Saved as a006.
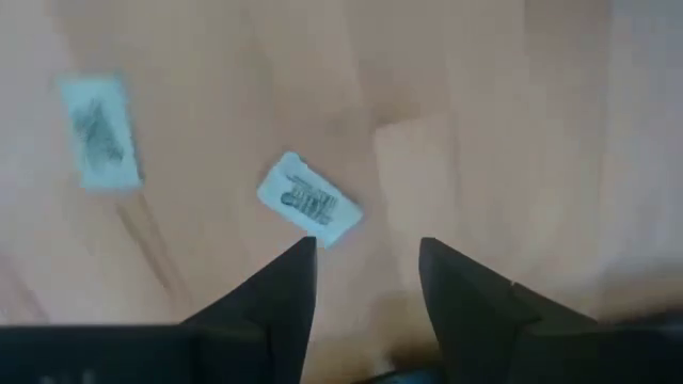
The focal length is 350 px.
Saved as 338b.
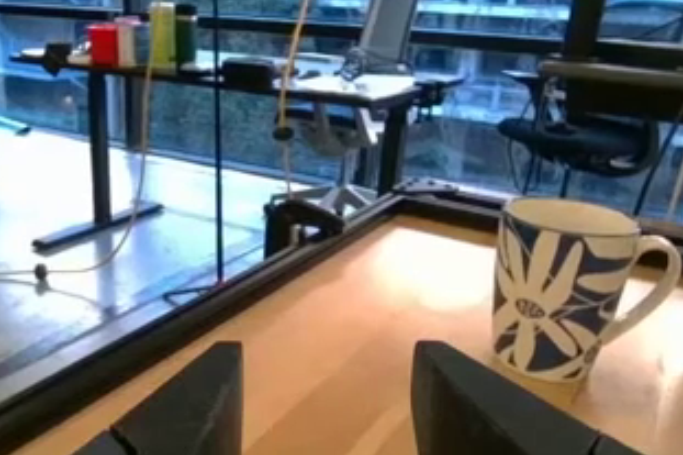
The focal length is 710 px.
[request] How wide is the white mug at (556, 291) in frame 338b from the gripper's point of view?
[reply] Approx. 114 mm.
